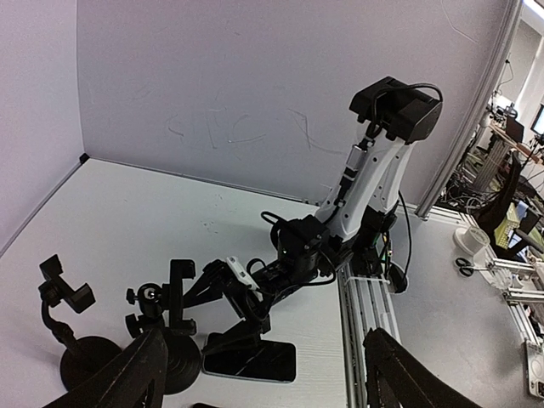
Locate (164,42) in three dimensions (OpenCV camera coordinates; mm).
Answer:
(-232, -363, 580)

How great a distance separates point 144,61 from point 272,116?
0.343 metres

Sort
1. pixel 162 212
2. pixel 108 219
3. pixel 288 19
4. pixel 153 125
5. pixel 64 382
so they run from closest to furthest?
1. pixel 64 382
2. pixel 288 19
3. pixel 108 219
4. pixel 162 212
5. pixel 153 125

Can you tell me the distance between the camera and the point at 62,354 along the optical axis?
334 millimetres

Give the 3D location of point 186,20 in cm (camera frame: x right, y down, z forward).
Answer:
(-17.4, -39.9, 54.9)

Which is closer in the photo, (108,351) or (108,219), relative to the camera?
(108,351)

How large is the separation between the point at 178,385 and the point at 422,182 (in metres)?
0.788

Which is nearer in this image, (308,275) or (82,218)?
(308,275)

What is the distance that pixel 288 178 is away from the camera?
78.1 cm

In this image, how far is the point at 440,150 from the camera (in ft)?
2.292

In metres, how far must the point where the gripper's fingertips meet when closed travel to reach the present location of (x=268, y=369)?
0.373

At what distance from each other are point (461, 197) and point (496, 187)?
1.001m

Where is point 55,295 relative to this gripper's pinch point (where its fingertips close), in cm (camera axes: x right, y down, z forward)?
(-21.2, 4.5, 13.8)

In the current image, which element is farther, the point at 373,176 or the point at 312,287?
the point at 312,287

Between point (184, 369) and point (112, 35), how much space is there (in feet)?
2.377

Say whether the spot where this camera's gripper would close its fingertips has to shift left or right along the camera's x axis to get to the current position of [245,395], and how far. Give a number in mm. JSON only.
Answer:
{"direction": "left", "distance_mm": 28}

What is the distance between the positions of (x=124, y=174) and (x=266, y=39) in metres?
0.497

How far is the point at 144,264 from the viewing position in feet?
1.691

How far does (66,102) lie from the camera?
610mm

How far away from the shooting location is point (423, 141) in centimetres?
68.9

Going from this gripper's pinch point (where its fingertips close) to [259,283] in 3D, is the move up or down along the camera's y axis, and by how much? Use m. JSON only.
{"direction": "down", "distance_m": 0.062}

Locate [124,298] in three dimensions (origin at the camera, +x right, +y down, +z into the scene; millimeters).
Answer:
(-245, 175, 449)

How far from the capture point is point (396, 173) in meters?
0.449

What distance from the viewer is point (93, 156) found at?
0.769 meters

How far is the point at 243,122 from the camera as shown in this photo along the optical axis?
69.4 cm

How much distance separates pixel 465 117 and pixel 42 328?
1.053m

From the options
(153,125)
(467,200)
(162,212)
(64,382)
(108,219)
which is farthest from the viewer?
(467,200)
